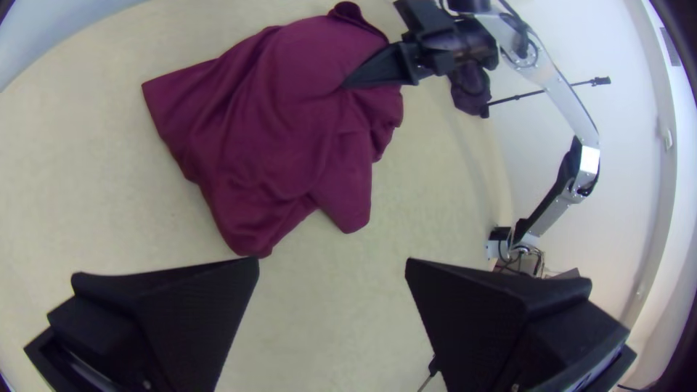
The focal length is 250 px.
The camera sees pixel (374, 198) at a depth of thirteen inches.
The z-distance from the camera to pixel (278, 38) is eight inches.
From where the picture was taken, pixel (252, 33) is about nine inches away.
